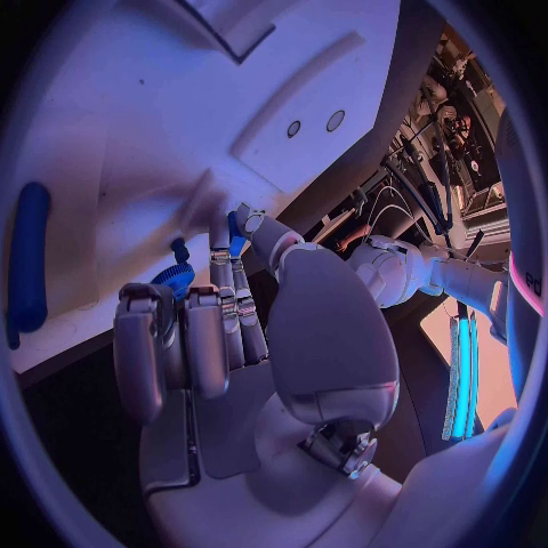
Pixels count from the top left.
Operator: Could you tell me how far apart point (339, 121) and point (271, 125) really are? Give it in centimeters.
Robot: ~8.3 cm
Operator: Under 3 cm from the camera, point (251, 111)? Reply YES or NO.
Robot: NO
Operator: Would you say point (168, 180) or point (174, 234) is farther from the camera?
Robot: point (174, 234)
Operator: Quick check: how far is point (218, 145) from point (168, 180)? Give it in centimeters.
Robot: ~3.6 cm
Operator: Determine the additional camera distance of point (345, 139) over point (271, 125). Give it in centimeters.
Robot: ~6.9 cm
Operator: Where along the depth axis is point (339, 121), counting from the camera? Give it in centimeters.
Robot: ~11.3 cm
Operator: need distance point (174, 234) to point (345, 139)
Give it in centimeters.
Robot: ~21.2 cm
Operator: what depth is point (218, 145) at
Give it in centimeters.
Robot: ~8.3 cm
